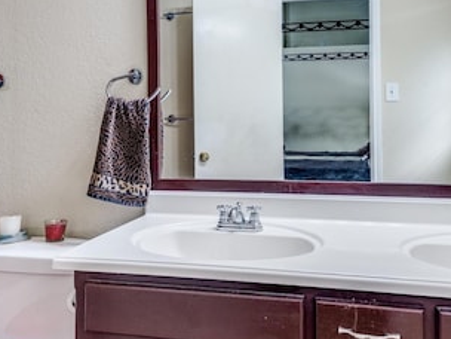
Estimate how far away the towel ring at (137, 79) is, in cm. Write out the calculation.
Opposite edges: (104, 88), (170, 91)
Real span: about 24.2 cm
Span in the image = sqrt((170 - 104)^2 + (91 - 88)^2) = 66 px
Focal length: about 450 px
Depth = focal length * real span / span in the image = 450 * 24.2 / 66 = 165.0 cm
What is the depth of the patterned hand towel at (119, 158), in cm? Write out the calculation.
Opposite edges: (142, 97), (120, 205)
Real span: about 37.6 cm
Span in the image = sqrt((142 - 120)^2 + (205 - 97)^2) = 110 px
Depth = focal length * real span / span in the image = 450 * 37.6 / 110 = 153.8 cm
